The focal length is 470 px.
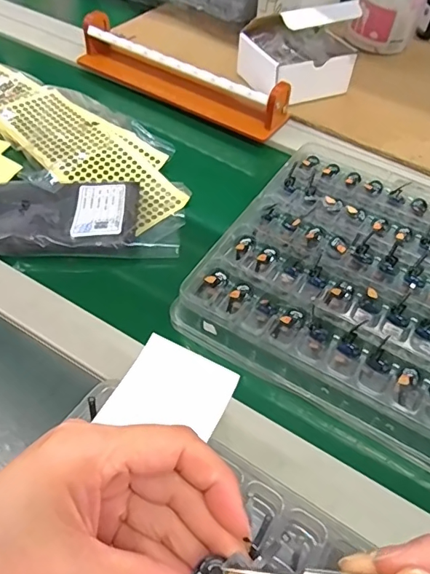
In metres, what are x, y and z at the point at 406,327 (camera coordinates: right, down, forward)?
(0.155, 0.033, 0.376)

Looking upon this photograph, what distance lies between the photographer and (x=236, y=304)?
387 mm

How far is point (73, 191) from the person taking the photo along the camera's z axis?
18.68 inches

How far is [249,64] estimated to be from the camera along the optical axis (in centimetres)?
60.5

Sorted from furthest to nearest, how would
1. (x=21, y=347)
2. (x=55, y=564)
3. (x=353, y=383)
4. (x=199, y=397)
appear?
1. (x=21, y=347)
2. (x=353, y=383)
3. (x=199, y=397)
4. (x=55, y=564)

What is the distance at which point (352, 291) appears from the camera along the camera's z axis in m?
0.398

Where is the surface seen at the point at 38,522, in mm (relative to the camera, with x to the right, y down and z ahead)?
(-63, 84, 173)

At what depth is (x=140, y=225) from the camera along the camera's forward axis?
0.468 metres

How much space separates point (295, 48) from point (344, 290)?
348 millimetres

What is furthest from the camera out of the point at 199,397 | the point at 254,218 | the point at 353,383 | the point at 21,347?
the point at 254,218

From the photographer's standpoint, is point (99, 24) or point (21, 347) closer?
point (21, 347)

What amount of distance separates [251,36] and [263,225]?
0.292 m

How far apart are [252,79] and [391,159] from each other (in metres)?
0.218

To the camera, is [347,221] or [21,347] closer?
[21,347]

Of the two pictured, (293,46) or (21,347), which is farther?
(293,46)

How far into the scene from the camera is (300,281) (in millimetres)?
404

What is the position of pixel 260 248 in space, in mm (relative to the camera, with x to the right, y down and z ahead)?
(41, -35, 423)

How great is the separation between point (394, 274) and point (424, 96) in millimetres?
353

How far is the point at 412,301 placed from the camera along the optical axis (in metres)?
0.392

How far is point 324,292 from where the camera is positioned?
0.396 meters

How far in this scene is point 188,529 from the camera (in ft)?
0.652

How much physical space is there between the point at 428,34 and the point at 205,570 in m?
0.800

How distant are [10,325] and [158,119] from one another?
0.383 meters
